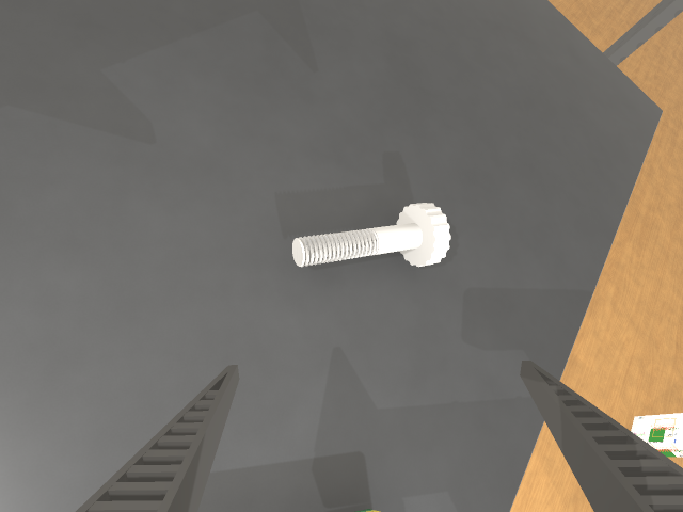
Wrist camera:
For this image, determine the depth of the bolt seen at (412, 236). Answer in centimeters.
=> 31 cm
depth from camera for the spot at pixel (397, 384)
Answer in centimeters.
=> 29 cm
what depth is the spot at pixel (153, 258) at
Answer in centimeters.
=> 26 cm
Depth comparison between the spot at pixel (53, 462) and the spot at pixel (329, 245): which is farther?
=> the spot at pixel (329, 245)
